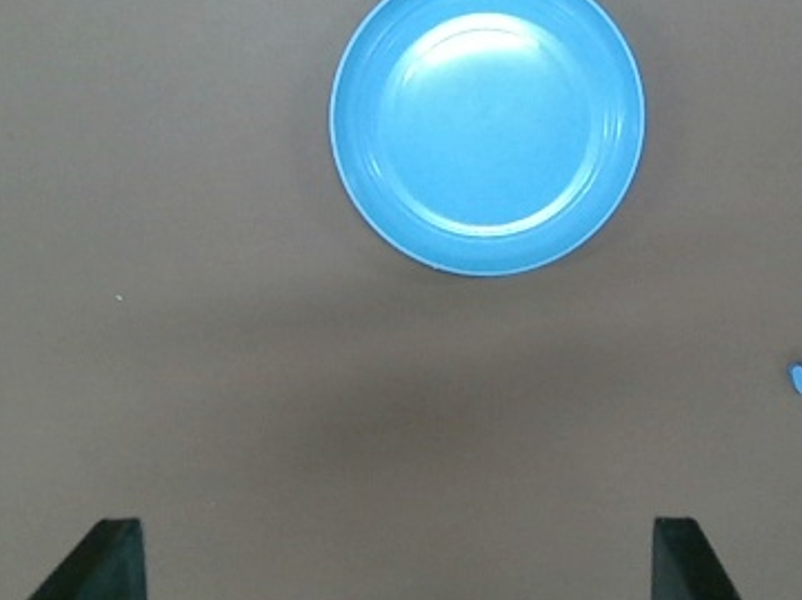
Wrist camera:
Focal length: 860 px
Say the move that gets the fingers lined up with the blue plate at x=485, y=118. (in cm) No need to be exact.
Shift 3cm to the right and 9cm up.
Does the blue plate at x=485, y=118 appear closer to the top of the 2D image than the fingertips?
Yes.
